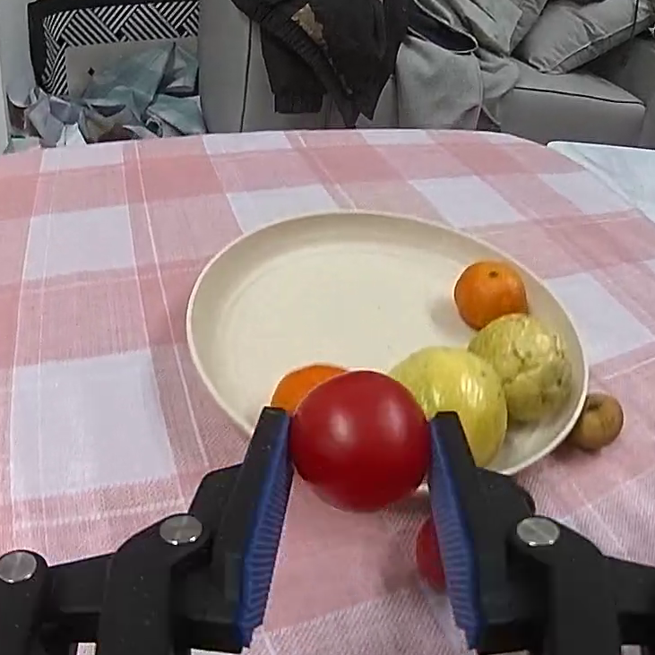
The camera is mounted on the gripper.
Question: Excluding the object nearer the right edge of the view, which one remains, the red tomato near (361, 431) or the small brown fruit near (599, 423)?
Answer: the red tomato

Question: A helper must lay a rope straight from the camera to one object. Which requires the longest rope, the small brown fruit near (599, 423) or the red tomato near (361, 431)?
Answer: the small brown fruit

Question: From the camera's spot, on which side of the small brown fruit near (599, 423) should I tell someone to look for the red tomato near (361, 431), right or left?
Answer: left

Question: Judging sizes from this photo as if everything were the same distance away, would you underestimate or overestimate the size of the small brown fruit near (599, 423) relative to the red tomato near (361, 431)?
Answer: underestimate

